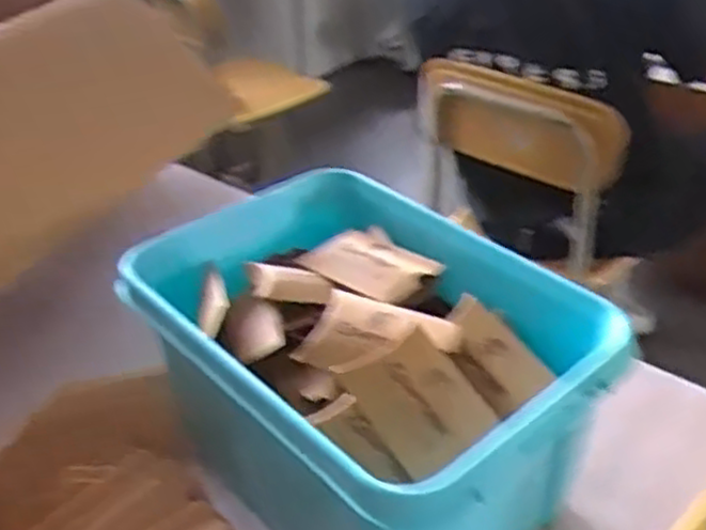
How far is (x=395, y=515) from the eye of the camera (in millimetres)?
361

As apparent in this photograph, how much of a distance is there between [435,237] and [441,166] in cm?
99.0

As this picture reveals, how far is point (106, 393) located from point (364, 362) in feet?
0.871

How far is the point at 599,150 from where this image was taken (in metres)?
1.188

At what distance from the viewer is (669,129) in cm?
136.5

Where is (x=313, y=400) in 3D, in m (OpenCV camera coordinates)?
(-0.023, 0.079, 0.472)

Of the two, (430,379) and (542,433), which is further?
(430,379)

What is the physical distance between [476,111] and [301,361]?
36.02 inches

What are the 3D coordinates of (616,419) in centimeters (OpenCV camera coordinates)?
(19.2, 11.2, 57.9)

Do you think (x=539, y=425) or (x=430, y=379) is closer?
(x=539, y=425)

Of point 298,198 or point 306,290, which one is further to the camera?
point 298,198

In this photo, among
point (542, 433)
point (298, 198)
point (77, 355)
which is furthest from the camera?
point (77, 355)

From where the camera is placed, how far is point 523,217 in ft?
4.490

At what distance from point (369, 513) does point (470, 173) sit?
109.6 cm

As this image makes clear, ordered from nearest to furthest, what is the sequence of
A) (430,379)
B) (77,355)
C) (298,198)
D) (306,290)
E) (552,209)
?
(430,379) → (306,290) → (298,198) → (77,355) → (552,209)

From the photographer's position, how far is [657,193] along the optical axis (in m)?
1.502

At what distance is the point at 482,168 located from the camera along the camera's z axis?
1385 millimetres

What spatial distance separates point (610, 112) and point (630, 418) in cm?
65.1

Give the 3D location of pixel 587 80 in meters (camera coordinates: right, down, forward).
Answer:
(0.350, -0.274, 1.184)

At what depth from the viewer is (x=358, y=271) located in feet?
1.735

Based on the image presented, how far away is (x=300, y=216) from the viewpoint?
58.3 cm

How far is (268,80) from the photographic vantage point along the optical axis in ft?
7.037

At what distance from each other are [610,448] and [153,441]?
320 millimetres
